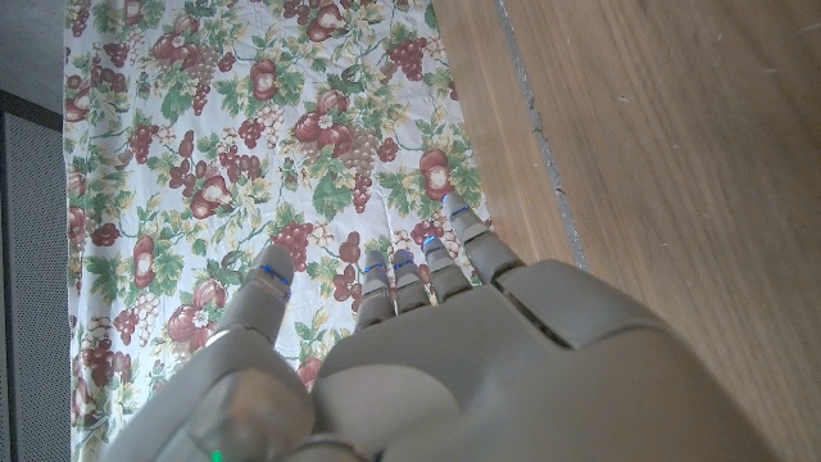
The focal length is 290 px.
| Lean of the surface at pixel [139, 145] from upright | 2 deg |
